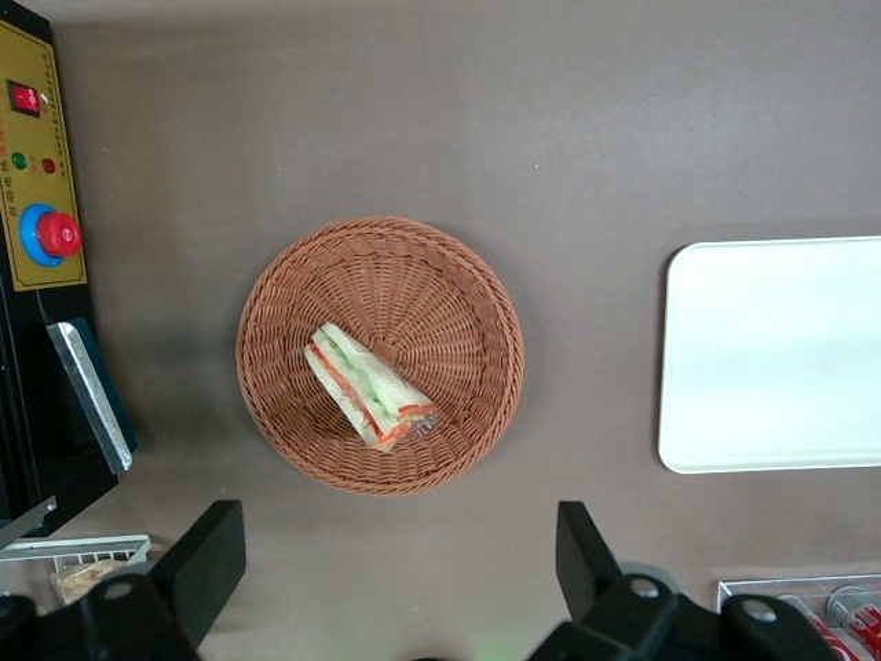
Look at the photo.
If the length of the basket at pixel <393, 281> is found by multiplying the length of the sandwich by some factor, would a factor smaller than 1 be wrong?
Yes.
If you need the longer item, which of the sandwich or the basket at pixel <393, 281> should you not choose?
The sandwich.
